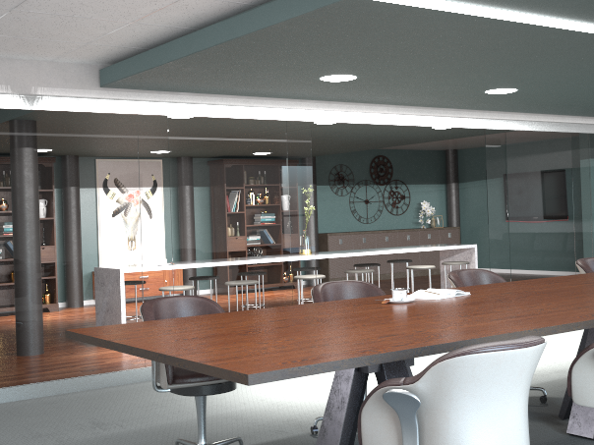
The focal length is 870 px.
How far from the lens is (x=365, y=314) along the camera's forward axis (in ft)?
11.8

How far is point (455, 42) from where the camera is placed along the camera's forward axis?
15.4ft

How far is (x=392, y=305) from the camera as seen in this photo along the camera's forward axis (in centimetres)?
388

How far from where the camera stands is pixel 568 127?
8842 millimetres

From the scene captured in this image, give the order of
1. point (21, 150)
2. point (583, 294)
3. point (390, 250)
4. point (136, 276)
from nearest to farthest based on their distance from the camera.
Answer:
point (583, 294), point (21, 150), point (136, 276), point (390, 250)

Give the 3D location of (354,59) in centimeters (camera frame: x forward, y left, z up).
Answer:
(511, -34, 96)

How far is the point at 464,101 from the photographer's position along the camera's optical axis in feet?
23.9

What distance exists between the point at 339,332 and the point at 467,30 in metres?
2.03

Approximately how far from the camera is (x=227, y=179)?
6.57m

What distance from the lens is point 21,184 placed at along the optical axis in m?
5.70

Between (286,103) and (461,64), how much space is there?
1.76 m

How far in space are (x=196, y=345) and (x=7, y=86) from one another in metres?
3.31

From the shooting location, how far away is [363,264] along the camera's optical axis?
10349 mm

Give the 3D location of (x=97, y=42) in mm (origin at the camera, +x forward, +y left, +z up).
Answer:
(5187, 1181, 1069)

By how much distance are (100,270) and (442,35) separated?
2.88 metres

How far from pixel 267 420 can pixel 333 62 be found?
2118mm

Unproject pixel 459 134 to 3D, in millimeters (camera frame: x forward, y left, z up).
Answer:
(10413, -1955, 1063)

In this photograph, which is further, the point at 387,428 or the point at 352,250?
the point at 352,250

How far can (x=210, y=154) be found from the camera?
256 inches

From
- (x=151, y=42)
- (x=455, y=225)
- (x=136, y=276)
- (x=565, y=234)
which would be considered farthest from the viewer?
(x=455, y=225)

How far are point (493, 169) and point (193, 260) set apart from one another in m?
3.30

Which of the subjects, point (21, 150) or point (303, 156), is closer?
point (21, 150)

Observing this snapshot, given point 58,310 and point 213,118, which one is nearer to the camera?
point 58,310
